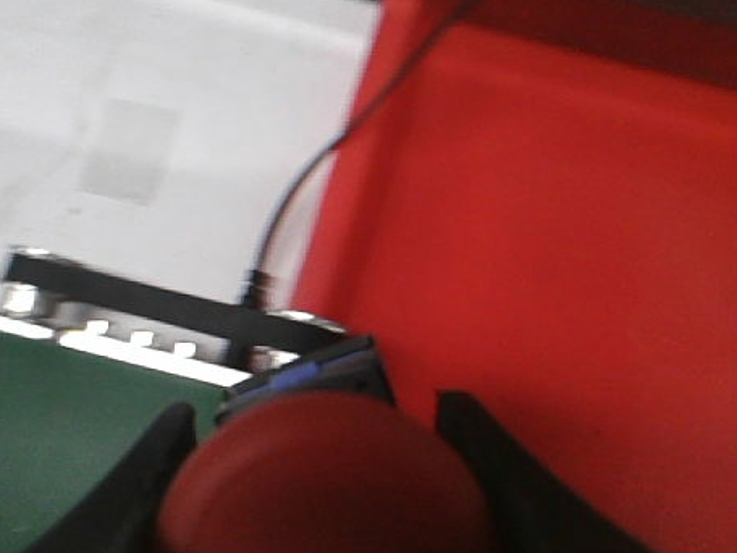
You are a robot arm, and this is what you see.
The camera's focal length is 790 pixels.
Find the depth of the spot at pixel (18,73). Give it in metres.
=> 0.310 m
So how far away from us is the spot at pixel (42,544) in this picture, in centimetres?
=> 7.7 cm
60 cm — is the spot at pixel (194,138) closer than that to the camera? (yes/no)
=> yes
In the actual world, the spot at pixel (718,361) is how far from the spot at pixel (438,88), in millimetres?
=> 151 mm
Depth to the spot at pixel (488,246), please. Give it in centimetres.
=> 31.7 cm
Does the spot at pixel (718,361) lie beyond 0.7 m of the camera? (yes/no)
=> no
